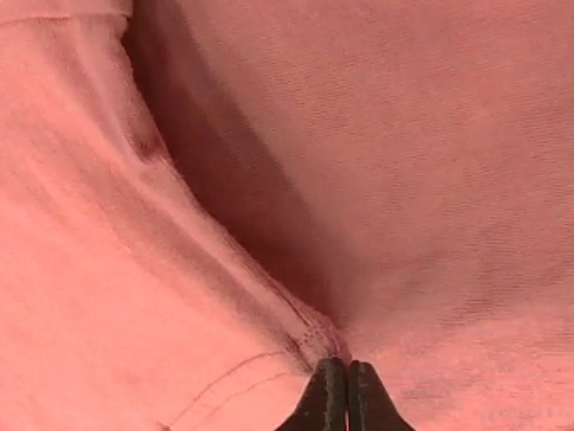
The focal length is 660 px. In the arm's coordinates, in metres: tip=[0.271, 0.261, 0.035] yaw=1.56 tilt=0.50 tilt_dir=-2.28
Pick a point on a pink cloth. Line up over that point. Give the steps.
Pink cloth: pixel (534, 147)
Spot straight below the gripper: (383, 325)
Error right in the picture ≈ 0.031 m
Error up in the picture ≈ 0.051 m
Picture right, in the arm's axes = (cos(yaw), sin(yaw)) = (cos(1.56), sin(1.56)) = (0.011, 1.000)
Picture up, in the arm's axes = (-sin(yaw), cos(yaw)) = (-1.000, 0.011)
Move = error right × picture right + error up × picture up = 0.031 × (0.011, 1.000) + 0.051 × (-1.000, 0.011) = (-0.051, 0.032) m
Target = tip + move = (0.271, 0.261) + (-0.051, 0.032) = (0.220, 0.293) m
Distance to move = √((-0.051)² + 0.032²) = 0.060 m
Lined up already (within 0.02 m)? 0.060 ≥ 0.02, so no
